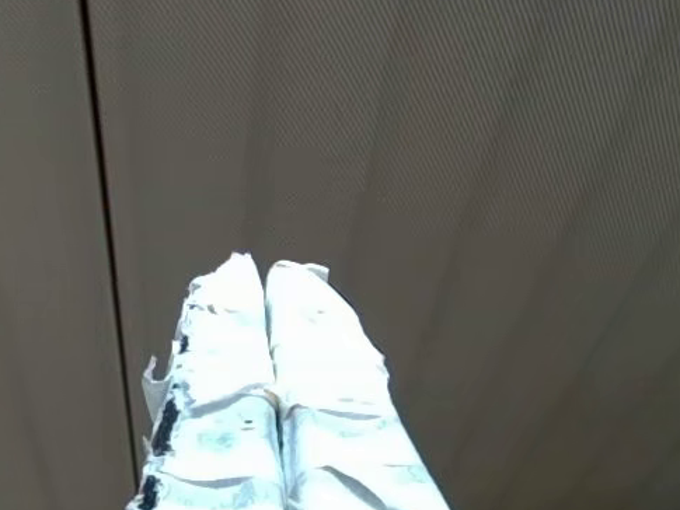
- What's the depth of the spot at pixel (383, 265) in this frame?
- About 413 mm
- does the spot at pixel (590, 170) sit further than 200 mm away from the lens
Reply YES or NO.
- YES
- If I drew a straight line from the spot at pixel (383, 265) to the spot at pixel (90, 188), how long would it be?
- About 135 mm
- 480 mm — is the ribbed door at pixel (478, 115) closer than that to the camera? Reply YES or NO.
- YES
